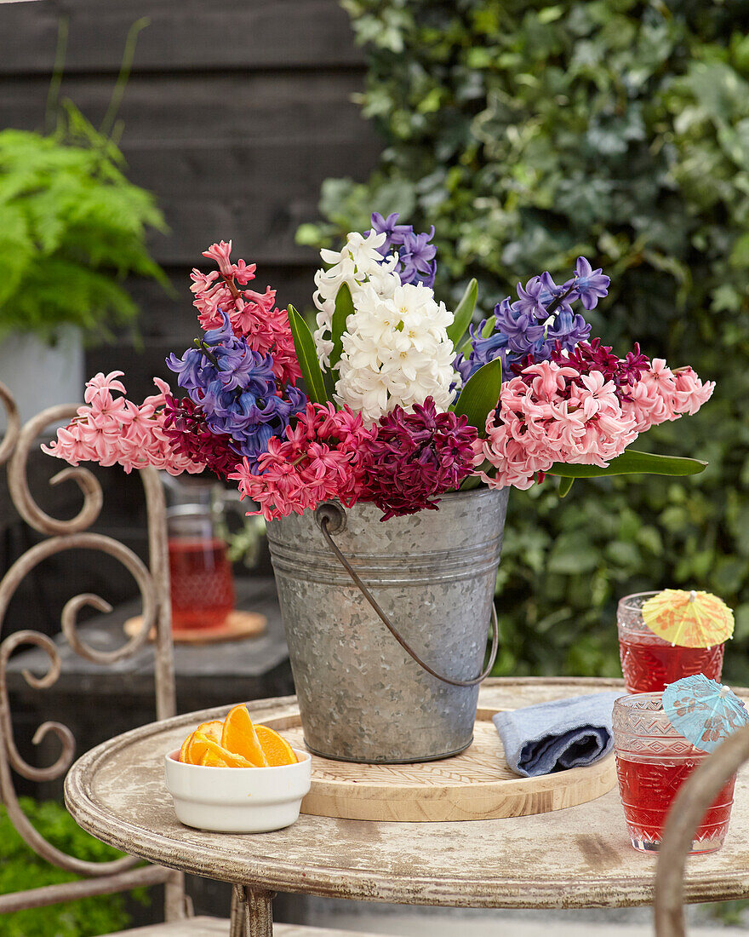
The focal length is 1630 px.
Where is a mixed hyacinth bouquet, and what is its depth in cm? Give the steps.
Position in the image: (391, 387)
Endpoints: (86, 396), (709, 382)
Apparent size = sqrt((709 - 86)^2 + (396 - 382)^2) = 623 px
Physical size ≈ 45.3 cm
Distance = focal length * physical size / apparent size = 1630 * 45.3 / 623 = 118.5 cm
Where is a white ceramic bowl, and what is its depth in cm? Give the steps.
Position in the image: (237, 794)
Endpoints: (168, 790), (305, 794)
Apparent size = sqrt((305 - 168)^2 + (794 - 790)^2) = 137 px
Physical size ≈ 9.7 cm
Distance = focal length * physical size / apparent size = 1630 * 9.7 / 137 = 115.4 cm
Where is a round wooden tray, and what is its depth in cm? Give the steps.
Position in the image: (442, 784)
Endpoints: (312, 778), (610, 787)
Apparent size = sqrt((610 - 312)^2 + (787 - 778)^2) = 298 px
Physical size ≈ 22.1 cm
Distance = focal length * physical size / apparent size = 1630 * 22.1 / 298 = 120.9 cm
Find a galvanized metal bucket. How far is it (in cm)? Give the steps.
Position in the image: (412, 606)
Endpoints: (371, 761), (403, 518)
Apparent size = sqrt((403 - 371)^2 + (761 - 518)^2) = 245 px
Physical size ≈ 18.7 cm
Distance = focal length * physical size / apparent size = 1630 * 18.7 / 245 = 124.4 cm
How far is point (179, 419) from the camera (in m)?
1.204
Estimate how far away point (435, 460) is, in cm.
113.7
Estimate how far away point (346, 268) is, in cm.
121.7
